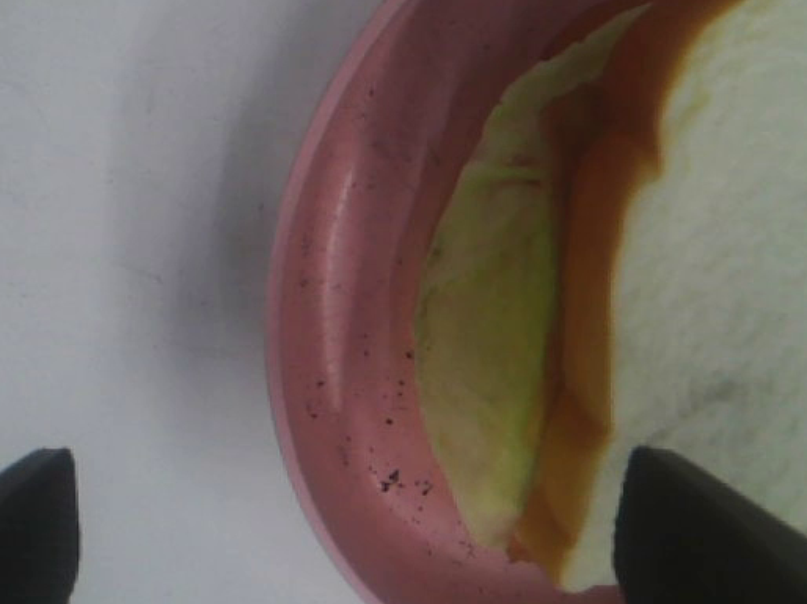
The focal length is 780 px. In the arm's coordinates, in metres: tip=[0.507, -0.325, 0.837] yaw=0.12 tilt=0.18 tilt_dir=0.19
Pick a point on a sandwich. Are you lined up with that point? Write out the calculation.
Sandwich: at (744, 270)
Where the gripper would land: (294, 335)
Error right in the image ~ 0.089 m
Error up in the image ~ 0.022 m
Image right, in the arm's axes = (cos(yaw), sin(yaw)) = (cos(0.12), sin(0.12)) = (0.993, 0.120)
Image up, in the arm's axes = (-sin(yaw), cos(yaw)) = (-0.120, 0.993)
Move = error right * image right + error up * image up = 0.089 * (0.993, 0.120) + 0.022 * (-0.120, 0.993) = (0.086, 0.033) m
Goal = tip + move = (0.507, -0.325) + (0.086, 0.033) = (0.593, -0.292) m
Distance to move = sqrt(0.086**2 + 0.033**2) = 0.092 m
Lined up (within 0.02 m)? 0.092 >= 0.02, so no
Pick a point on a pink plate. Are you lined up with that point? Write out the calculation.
Pink plate: at (328, 364)
Where the gripper would land: (294, 335)
Error right in the image ~ 0.010 m
Error up in the image ~ -0.012 m
Image right, in the arm's axes = (cos(yaw), sin(yaw)) = (cos(0.12), sin(0.12)) = (0.993, 0.120)
Image up, in the arm's axes = (-sin(yaw), cos(yaw)) = (-0.120, 0.993)
Move = error right * image right + error up * image up = 0.010 * (0.993, 0.120) + (-0.012) * (-0.120, 0.993) = (0.011, -0.011) m
Goal = tip + move = (0.507, -0.325) + (0.011, -0.011) = (0.518, -0.336) m
Distance to move = sqrt(0.011**2 + (-0.011)**2) = 0.016 m
Lined up (within 0.02 m)? 0.016 < 0.02, so yes
